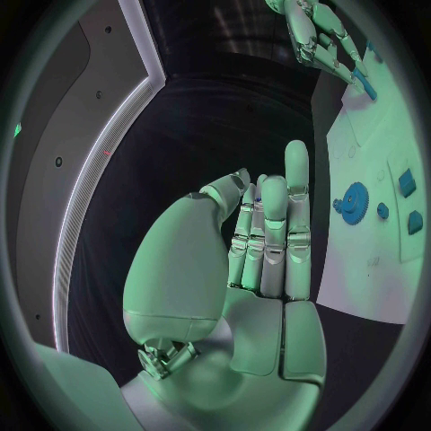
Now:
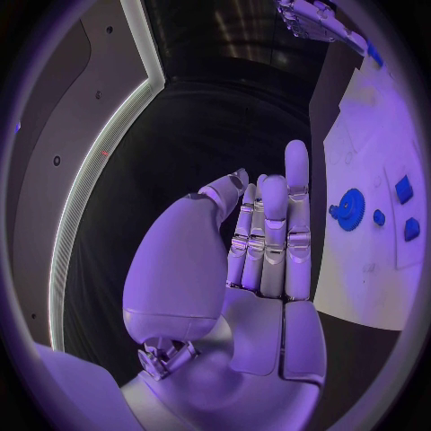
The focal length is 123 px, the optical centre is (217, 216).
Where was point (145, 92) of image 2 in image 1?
[145, 90]
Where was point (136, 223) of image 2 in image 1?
[140, 220]
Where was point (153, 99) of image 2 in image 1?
[153, 97]
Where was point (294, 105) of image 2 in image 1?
[296, 100]
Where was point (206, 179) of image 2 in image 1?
[208, 176]
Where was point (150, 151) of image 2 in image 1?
[152, 148]
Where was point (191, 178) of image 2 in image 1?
[194, 174]
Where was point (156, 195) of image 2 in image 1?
[159, 192]
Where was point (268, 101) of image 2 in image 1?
[269, 96]
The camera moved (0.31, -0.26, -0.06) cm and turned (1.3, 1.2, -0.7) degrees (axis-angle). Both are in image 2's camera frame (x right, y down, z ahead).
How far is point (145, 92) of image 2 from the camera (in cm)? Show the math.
Match in image 1: (145, 90)
Lens distortion: too large to triangulate
Estimated depth ≈ 95.5 cm
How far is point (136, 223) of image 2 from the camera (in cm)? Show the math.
Match in image 1: (140, 220)
Lens distortion: too large to triangulate
Estimated depth ≈ 68.5 cm
